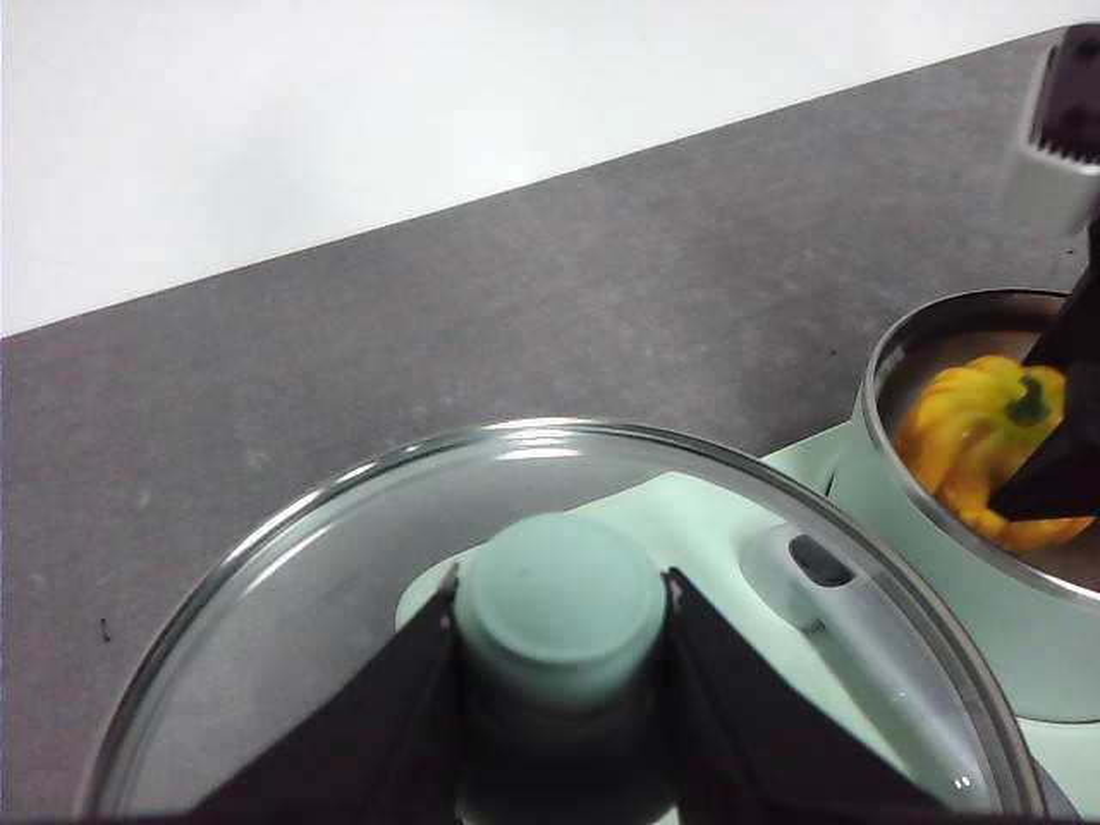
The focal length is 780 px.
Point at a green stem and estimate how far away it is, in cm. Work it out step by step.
Position in the image: (1028, 408)
Opposite edges: (1020, 425), (1041, 384)
Size in pixels = √((1041 − 1020)² + (425 − 384)²) = 46 px
True size ≈ 1.9 cm
Distance = focal length × true size ÷ size in pixels = 780 × 1.9 ÷ 46 = 32.2 cm
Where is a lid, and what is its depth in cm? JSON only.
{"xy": [281, 626], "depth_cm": 16.4}
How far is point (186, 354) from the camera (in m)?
0.541
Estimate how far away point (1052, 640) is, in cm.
26.3
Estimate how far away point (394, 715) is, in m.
0.081
